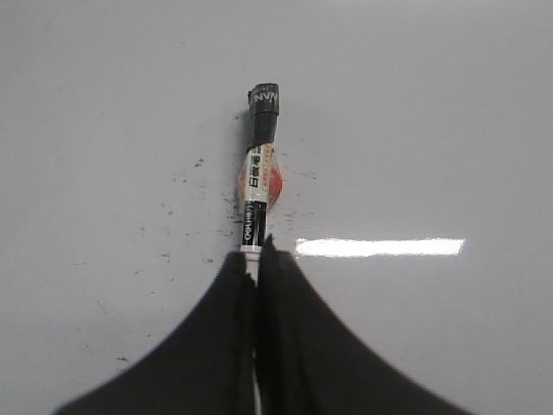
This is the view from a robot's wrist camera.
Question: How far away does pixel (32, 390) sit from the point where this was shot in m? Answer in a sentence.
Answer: The camera is 0.318m from pixel (32, 390).

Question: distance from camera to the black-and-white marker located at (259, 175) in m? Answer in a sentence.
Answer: It's 0.312m away.

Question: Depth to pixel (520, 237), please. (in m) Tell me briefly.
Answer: 0.342m.

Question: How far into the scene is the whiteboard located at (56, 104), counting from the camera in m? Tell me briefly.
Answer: 0.346m.

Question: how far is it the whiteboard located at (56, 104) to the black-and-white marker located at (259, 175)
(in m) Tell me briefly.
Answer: 0.157m or so.

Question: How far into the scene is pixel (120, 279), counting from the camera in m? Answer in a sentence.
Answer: The camera is 0.329m from pixel (120, 279).

